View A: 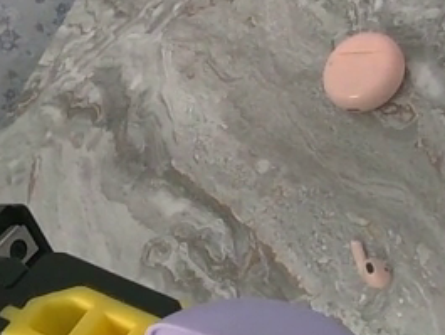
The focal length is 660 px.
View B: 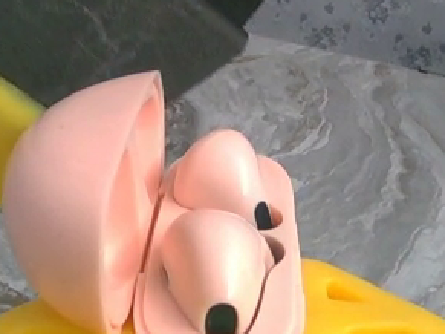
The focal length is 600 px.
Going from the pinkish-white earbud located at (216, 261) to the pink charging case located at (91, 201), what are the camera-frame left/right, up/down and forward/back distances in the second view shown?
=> left 1.3 cm, up 0.7 cm, back 0.3 cm
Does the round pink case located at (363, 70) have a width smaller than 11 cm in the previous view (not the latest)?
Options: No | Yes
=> Yes
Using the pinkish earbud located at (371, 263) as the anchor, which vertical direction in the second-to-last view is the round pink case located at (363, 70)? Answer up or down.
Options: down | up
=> up
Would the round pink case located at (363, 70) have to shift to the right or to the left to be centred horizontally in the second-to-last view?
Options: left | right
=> left
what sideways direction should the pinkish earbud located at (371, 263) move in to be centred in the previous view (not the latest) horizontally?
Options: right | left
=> left
